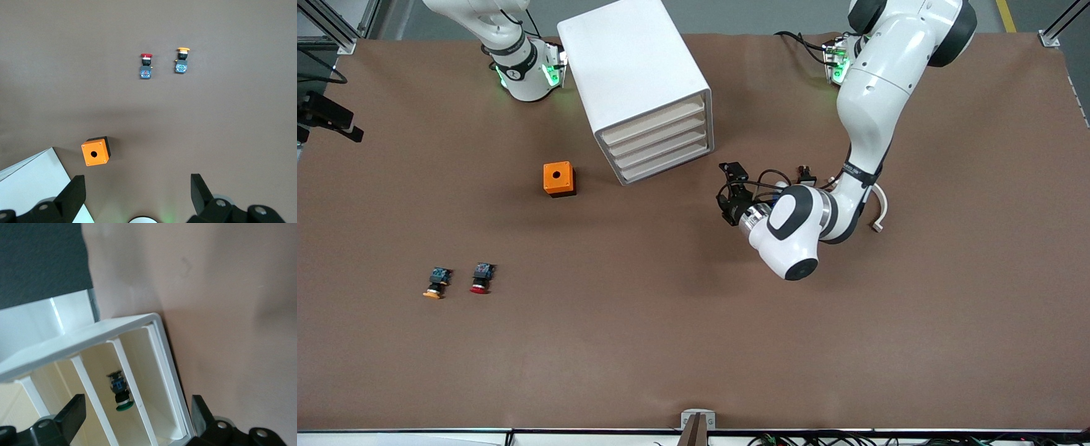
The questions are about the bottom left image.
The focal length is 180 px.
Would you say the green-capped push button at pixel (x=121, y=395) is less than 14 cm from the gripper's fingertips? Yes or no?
No

